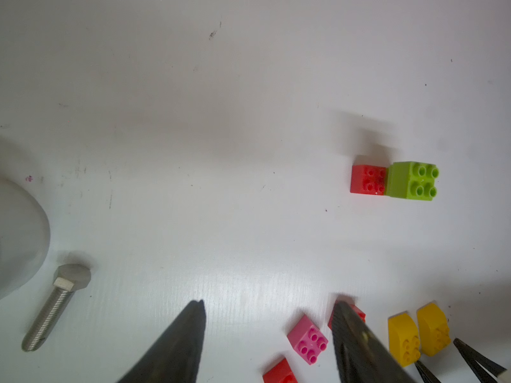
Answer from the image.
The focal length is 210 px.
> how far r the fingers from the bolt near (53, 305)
Measured at the fingertips, my distance to the bolt near (53, 305) is 7.4 in.
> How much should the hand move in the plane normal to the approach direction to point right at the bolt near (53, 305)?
Aligning the claw with the bolt near (53, 305) in the gripper's frame takes 6.7 in to the left and 2.5 in down.
